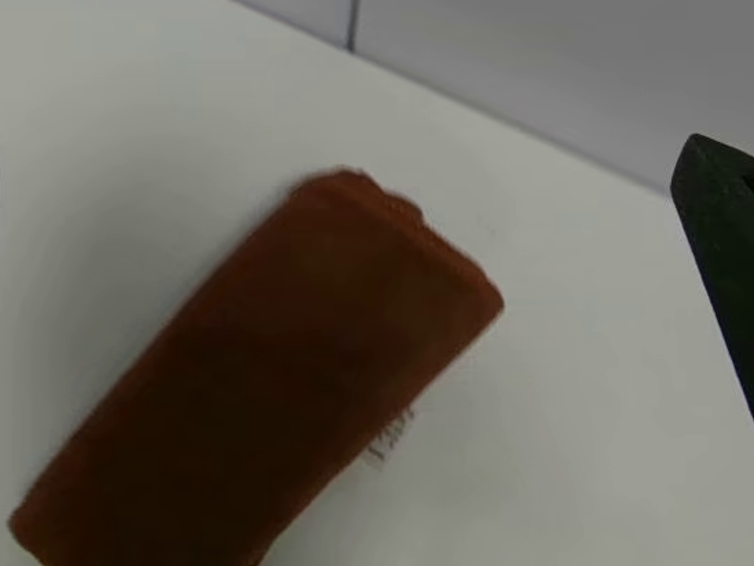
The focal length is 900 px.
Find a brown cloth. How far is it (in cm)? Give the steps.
Pixel: (317, 332)
Opposite edges: (161, 332), (327, 481)
Size in pixels = sqrt((327 - 161)^2 + (481 - 332)^2) = 223 px
Real size ≈ 8.8 cm
Distance from the camera = focal length * real size / size in pixels = 900 * 8.8 / 223 = 35.5 cm
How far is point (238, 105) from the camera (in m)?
0.45
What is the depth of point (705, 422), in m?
0.36
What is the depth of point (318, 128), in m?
0.44
